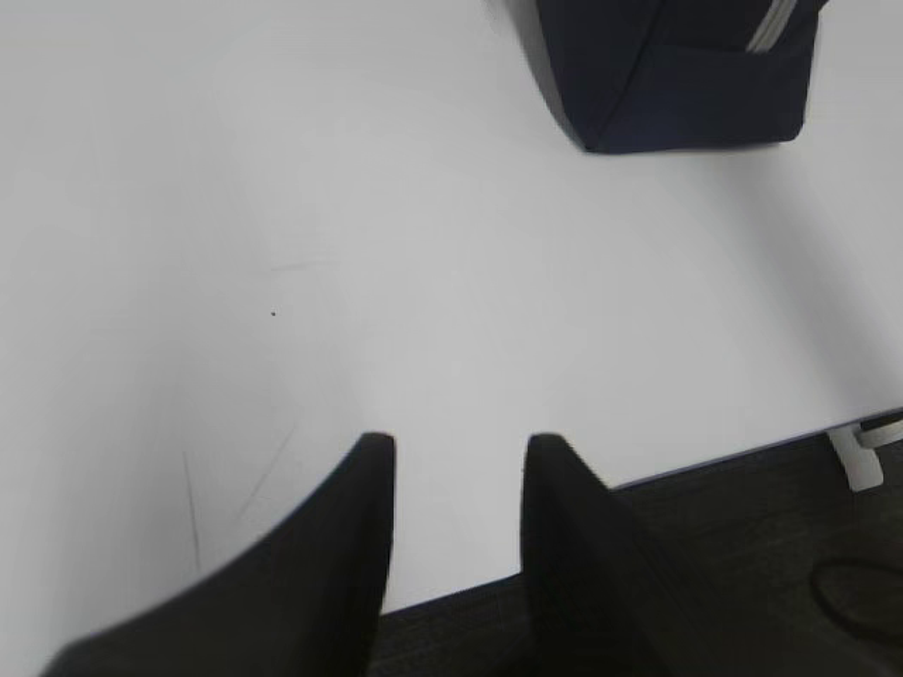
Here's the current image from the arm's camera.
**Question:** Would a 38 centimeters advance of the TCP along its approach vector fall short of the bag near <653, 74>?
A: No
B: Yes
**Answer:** A

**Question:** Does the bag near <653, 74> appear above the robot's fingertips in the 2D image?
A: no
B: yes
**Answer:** B

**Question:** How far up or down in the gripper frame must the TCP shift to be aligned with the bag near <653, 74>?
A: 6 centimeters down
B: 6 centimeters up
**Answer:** B

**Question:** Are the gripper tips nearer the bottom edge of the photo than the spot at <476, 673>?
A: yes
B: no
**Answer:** B

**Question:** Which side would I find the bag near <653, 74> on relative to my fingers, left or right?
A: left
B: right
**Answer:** B

